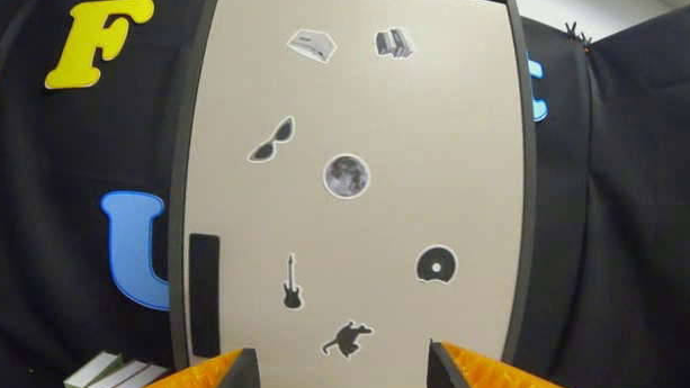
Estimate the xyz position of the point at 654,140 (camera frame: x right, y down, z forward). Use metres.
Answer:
(0.772, -0.153, 0.670)

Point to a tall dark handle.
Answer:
[204, 294]

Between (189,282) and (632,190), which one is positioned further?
(632,190)

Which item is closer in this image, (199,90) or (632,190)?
(199,90)

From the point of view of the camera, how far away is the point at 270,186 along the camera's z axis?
13.50 inches

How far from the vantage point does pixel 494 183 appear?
1.175ft

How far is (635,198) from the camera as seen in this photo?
0.729m

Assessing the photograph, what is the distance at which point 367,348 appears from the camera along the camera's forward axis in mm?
335

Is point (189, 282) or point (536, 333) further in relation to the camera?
point (536, 333)

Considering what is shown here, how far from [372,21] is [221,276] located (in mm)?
338

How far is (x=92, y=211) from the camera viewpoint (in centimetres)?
67.3

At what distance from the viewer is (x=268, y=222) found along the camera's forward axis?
34.1 cm

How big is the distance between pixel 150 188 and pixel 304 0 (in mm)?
568

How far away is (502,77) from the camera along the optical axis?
1.201ft

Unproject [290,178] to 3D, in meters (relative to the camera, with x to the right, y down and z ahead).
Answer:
(-0.051, -0.017, 0.345)

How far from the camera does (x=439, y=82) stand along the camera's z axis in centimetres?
36.0

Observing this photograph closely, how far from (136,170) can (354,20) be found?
600 millimetres

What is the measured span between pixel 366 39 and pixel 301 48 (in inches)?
2.73

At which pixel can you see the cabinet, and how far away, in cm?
(356, 244), 34.3 cm
